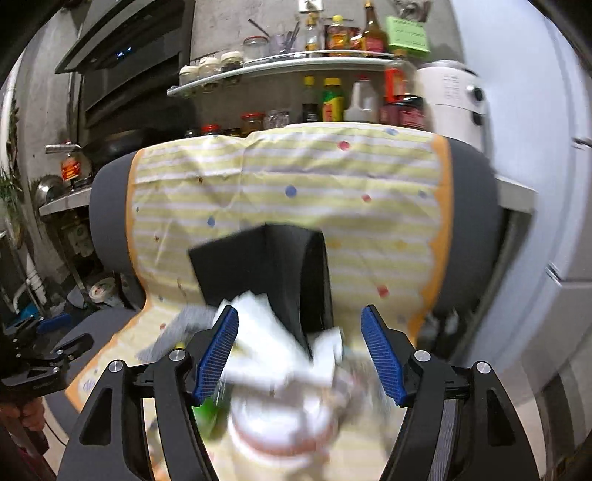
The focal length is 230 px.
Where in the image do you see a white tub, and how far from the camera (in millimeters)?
[281, 426], 173 millimeters

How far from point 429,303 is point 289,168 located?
0.286 meters

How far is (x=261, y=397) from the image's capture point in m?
0.199

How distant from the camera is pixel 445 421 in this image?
19.7 cm

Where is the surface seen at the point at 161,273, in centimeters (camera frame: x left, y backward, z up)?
(27.5, -40.2, -4.2)

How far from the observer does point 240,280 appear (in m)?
0.298

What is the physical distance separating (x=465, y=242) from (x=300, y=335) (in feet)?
0.845

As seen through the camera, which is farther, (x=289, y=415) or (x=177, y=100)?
(x=177, y=100)

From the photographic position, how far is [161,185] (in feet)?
1.147

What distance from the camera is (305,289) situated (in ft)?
0.806

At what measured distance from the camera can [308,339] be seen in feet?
0.809

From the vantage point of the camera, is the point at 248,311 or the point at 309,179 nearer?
the point at 248,311

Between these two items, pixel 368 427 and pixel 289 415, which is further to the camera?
pixel 368 427

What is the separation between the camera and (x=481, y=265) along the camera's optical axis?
0.259 m

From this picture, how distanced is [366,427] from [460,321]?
47.2cm

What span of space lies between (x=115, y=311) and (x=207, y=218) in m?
0.380

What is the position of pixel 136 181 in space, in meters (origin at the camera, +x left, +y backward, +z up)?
(0.327, -0.363, 0.144)

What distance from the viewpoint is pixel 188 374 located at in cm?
6.6
